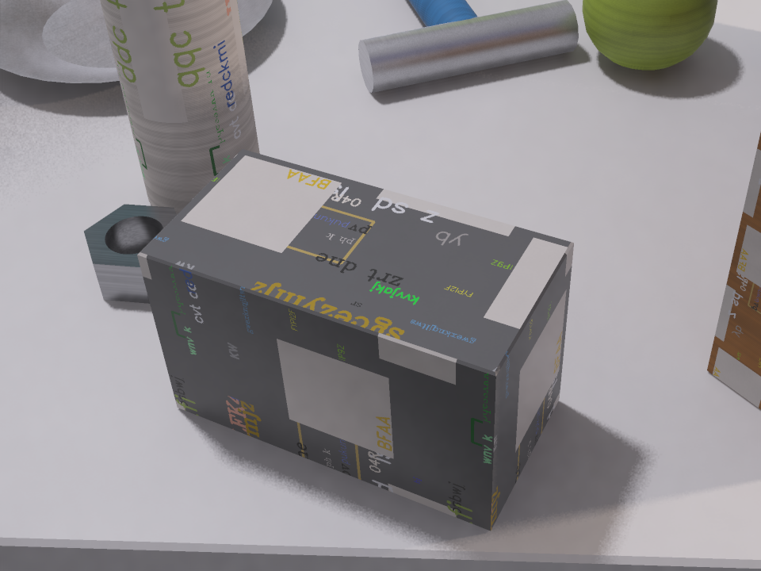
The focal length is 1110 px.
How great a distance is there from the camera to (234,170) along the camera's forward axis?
1.285 feet

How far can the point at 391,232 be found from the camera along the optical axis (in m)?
0.36

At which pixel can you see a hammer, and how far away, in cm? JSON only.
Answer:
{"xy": [465, 42], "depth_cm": 55.4}

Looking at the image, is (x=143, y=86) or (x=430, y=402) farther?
(x=143, y=86)

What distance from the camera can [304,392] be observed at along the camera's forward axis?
0.37 meters

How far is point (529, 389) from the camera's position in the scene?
358 millimetres

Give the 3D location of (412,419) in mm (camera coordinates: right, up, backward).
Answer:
(10, -42, -348)

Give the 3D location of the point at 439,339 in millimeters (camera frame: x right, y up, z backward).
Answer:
(17, -16, -326)

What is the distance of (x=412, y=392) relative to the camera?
33.9cm

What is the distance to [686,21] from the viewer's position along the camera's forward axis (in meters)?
0.53

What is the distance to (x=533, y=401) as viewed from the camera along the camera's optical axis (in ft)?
1.21

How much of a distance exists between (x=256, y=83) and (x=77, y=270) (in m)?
0.16

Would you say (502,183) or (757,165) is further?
(502,183)

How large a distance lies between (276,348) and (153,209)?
0.453 feet

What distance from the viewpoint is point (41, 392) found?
16.66 inches

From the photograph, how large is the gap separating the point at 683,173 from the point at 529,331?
0.20 m

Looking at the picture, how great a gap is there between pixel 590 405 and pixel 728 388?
0.05 m

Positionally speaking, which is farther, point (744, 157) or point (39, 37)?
point (39, 37)
